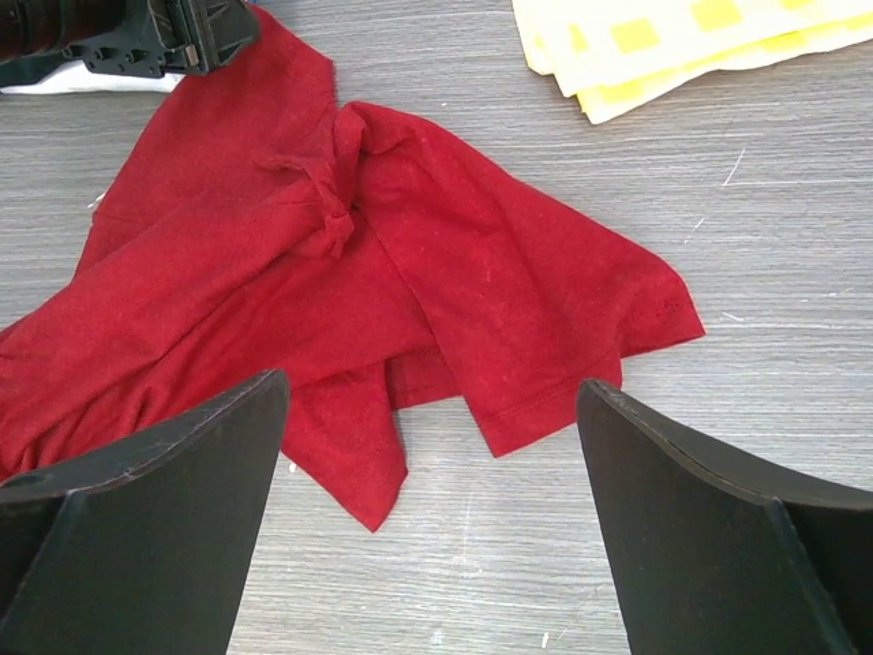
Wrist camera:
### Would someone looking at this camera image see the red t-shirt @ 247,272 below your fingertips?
no

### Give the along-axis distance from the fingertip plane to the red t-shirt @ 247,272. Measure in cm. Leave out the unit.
14.1

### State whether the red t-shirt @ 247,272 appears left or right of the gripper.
left

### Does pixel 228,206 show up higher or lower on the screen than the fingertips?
higher

